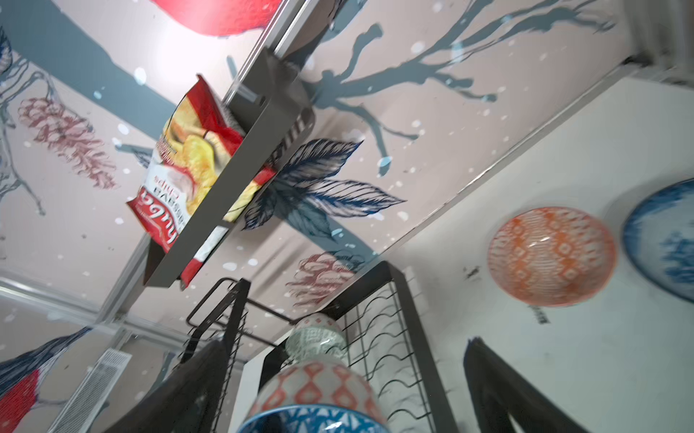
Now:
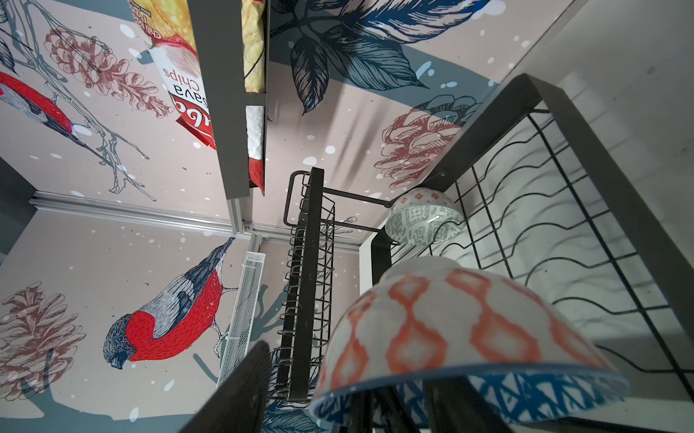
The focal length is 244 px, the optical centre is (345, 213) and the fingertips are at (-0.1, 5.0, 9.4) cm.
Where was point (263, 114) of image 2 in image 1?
[225, 233]
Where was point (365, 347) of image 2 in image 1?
[285, 392]
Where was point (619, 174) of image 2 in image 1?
[422, 331]
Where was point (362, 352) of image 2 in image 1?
[282, 394]
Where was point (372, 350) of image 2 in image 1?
[288, 393]
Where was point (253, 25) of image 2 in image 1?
[250, 193]
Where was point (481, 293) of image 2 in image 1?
[344, 378]
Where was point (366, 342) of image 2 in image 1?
[286, 390]
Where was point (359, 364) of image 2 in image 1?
[280, 399]
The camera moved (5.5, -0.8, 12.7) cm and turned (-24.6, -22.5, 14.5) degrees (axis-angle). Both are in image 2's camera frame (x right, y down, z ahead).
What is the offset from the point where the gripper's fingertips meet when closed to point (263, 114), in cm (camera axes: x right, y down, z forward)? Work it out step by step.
In image 1: (225, 233)
Lens distortion: small
Corrected for the turn = (225, 233) rotated by (24.6, 22.5, -14.5) degrees = (322, 144)
Shift in x = 322 - 263 = 59 px
Pixels from centre = 322 - 345 = -23 px
Depth = (focal length * move right - pixels from centre * move ahead) / shift = (244 * 5.5 - (-23) * 12.7) / 59 = (1342 - (-292.1)) / 59 = 1634.1 / 59 = 27.7 cm
Right of the camera ≈ -9.3 cm
Down from the camera ≈ -10.5 cm
Offset = (right, down, depth) - fingertips = (-9.3, -10.5, 27.7) - (-0.1, 5.0, 9.4) = (-9.2, -15.5, 18.3) cm
Would the fingertips close on that exact spot? no
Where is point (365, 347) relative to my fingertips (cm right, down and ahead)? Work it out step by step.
In image 1: (285, 392)
Lens distortion: small, but non-square pixels can throw off triangulation
Depth by eye ≈ 7.8 cm
Right of the camera ≈ 0.6 cm
Down from the camera ≈ 4.0 cm
Offset = (right, down, depth) - fingertips = (0.6, 4.0, 7.8) - (-0.1, 5.0, 9.4) = (0.7, -1.0, -1.6) cm
Would the fingertips close on that exact spot? maybe
